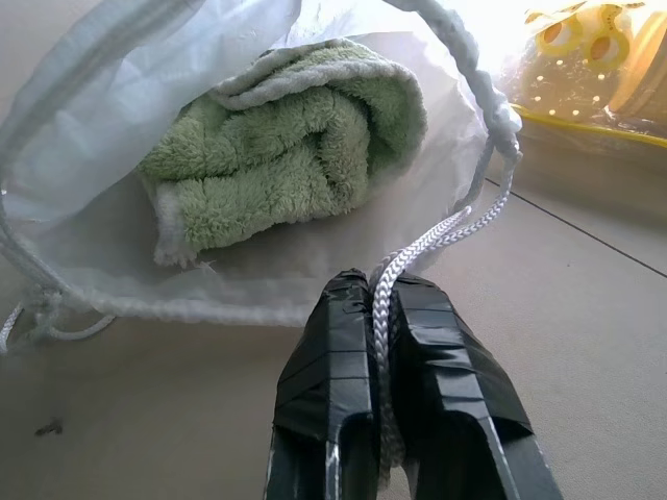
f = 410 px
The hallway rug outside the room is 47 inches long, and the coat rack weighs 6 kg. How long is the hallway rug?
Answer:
47 inches
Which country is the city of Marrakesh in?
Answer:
Morocco
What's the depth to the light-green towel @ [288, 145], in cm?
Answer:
15 centimetres
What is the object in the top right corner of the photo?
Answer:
A clear plastic bag with yellow trim
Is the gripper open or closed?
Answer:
Closed on a cord
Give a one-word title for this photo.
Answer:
Drawstring
